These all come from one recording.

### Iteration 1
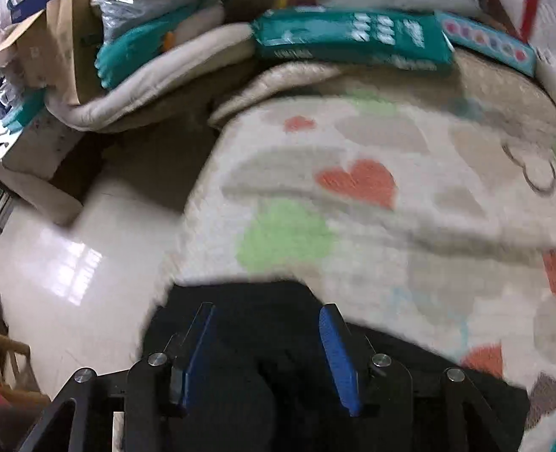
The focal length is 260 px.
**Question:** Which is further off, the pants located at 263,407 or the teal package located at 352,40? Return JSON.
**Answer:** {"answer": "teal package"}

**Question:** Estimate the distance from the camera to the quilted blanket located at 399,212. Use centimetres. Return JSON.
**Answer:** {"answer_cm": 25.8}


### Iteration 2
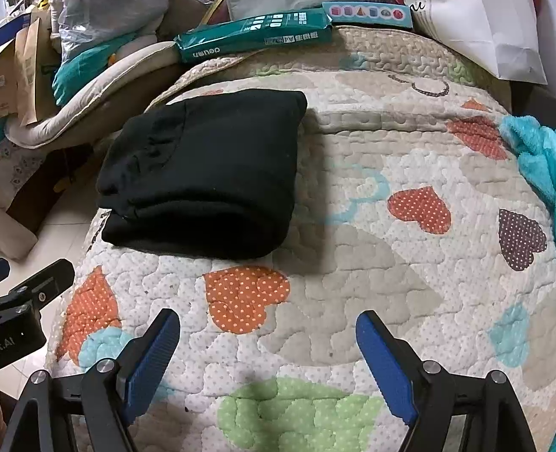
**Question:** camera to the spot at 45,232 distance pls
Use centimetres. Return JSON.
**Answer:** {"answer_cm": 76.6}

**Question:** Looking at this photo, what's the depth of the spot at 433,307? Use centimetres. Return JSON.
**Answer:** {"answer_cm": 15.7}

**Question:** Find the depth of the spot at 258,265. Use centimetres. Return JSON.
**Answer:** {"answer_cm": 19.2}

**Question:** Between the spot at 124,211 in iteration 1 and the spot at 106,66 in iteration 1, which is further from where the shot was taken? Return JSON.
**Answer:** {"answer": "spot at 124,211 in iteration 1"}

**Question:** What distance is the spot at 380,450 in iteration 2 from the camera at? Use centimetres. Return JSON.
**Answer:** {"answer_cm": 9.9}

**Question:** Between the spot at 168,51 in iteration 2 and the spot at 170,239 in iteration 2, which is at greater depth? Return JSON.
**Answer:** {"answer": "spot at 168,51 in iteration 2"}

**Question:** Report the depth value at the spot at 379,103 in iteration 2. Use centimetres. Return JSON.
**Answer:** {"answer_cm": 28.1}

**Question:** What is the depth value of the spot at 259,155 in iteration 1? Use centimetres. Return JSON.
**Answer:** {"answer_cm": 33.9}

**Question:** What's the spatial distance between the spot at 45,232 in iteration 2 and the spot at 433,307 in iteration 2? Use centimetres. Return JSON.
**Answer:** {"answer_cm": 123.3}

